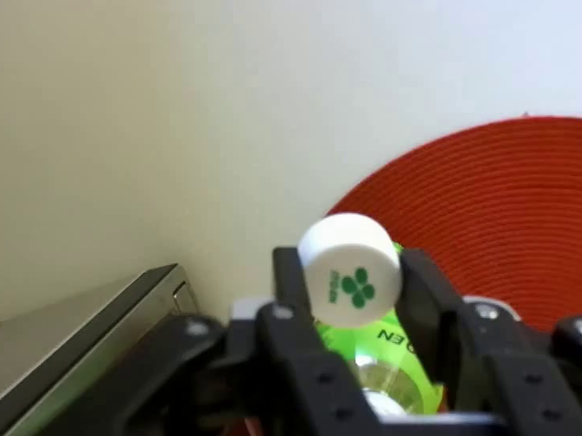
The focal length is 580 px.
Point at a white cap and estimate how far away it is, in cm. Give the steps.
Position in the image: (349, 271)
Opposite edges: (340, 213), (364, 326)
Size in pixels = √((364 - 340)² + (326 - 213)²) = 116 px
True size ≈ 3.3 cm
Depth = focal length × true size / size in pixels = 580 × 3.3 / 116 = 16.5 cm
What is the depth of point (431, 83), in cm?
38.2
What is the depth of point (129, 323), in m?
0.335
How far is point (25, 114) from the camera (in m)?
0.451
